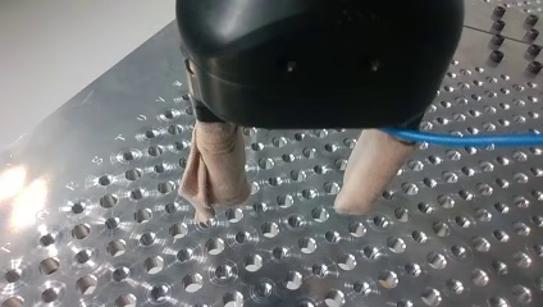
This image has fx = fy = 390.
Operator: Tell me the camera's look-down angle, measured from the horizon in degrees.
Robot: About 46 degrees
